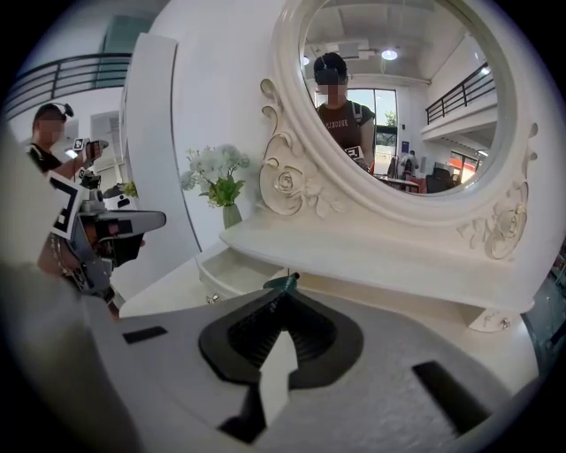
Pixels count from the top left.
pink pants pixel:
can't see any pink pants
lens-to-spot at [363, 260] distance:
7.4 inches
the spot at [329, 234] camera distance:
10.4 inches
